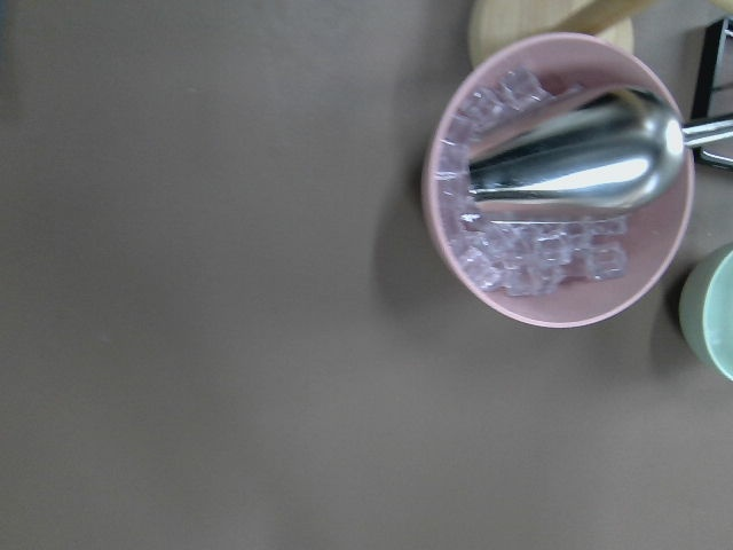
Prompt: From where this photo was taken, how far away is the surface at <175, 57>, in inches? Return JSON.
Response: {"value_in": 15.3}

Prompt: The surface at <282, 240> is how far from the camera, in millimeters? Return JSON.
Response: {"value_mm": 414}

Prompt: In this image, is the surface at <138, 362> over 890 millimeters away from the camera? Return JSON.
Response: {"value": false}

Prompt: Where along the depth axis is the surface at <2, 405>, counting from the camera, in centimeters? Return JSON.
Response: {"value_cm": 37.7}

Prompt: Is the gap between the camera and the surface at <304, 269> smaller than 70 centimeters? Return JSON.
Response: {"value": true}

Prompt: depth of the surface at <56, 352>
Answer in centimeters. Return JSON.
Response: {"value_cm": 38.3}

